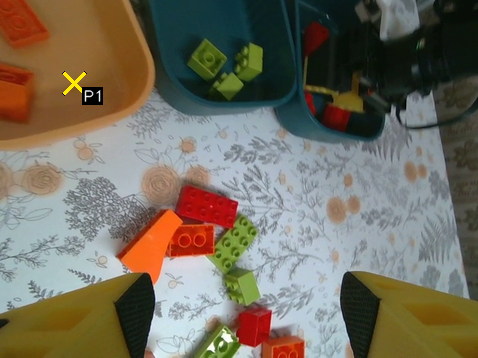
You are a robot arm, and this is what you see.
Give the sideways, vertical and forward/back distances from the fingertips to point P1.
left: 6 inches, up: 1 inch and forward: 9 inches
